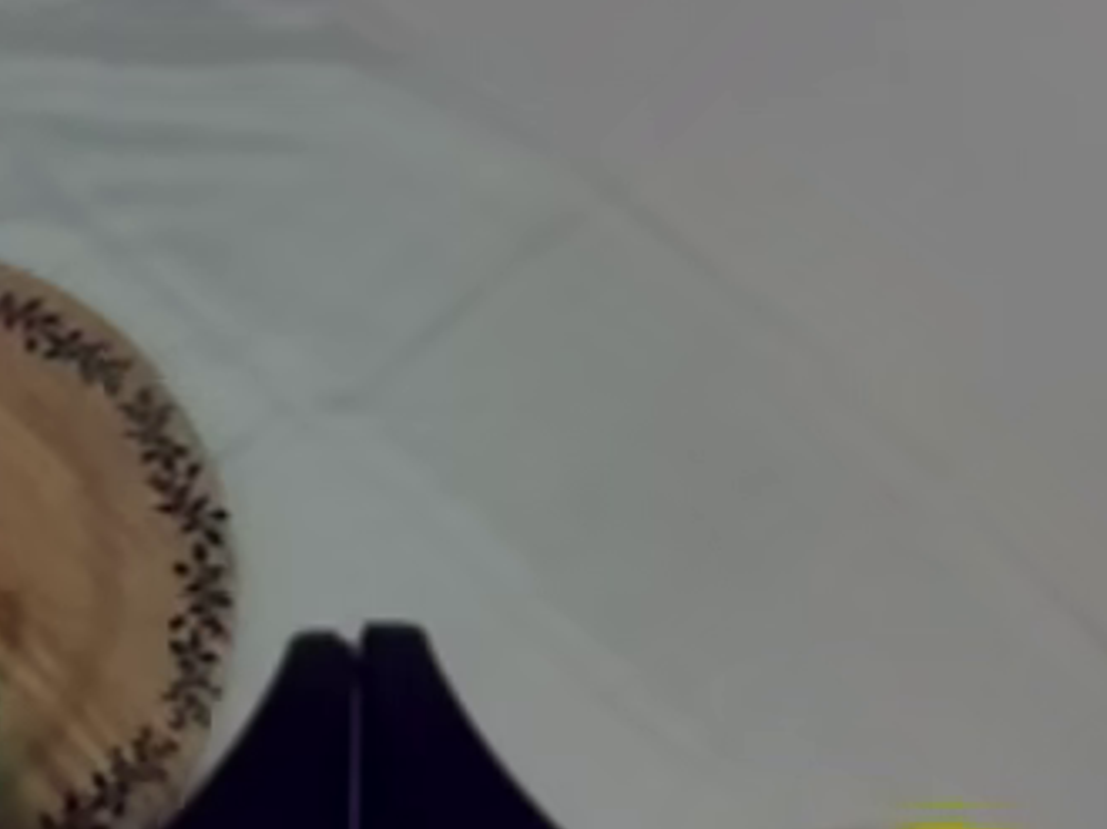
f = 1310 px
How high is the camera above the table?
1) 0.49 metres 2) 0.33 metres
1
